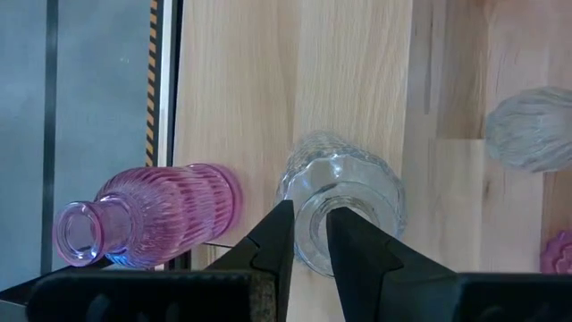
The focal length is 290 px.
Question: How far to the side of the end effector does the pink ribbed vase at <152, 215> lie? A rough figure will do.
Answer: left: 84 mm

Question: Robot, how far up or down in your own frame do you need to shift to line up with the pink ribbed vase at <152, 215>? A rough figure will do.
Answer: down: 25 mm

Question: fingertips to the pink ribbed vase at <152, 215>, forward component along the approach axis only? A rough figure will do.
Answer: 41 mm

